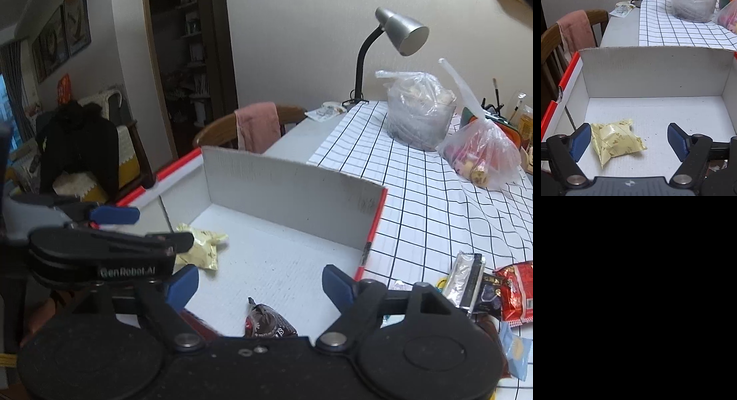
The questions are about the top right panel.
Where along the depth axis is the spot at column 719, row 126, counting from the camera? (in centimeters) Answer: About 29.8 cm.
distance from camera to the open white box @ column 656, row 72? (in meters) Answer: About 0.313 m.
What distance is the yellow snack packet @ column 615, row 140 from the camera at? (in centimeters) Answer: About 23.9 cm.
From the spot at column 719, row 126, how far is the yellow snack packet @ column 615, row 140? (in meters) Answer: About 0.185 m.
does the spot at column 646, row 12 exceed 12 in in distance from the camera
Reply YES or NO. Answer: YES.
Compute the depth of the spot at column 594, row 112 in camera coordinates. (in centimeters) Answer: About 32.7 cm.
